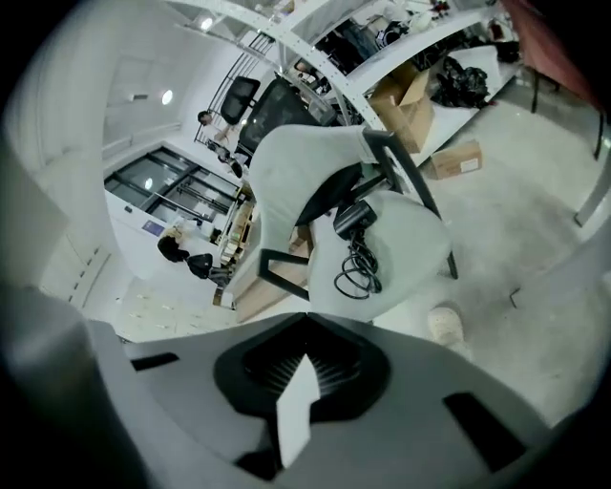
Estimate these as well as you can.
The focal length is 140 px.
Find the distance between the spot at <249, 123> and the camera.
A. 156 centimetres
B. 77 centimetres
B
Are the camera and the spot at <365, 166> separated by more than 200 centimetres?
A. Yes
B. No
B
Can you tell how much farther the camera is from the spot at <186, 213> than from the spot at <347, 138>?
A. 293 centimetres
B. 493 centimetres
A
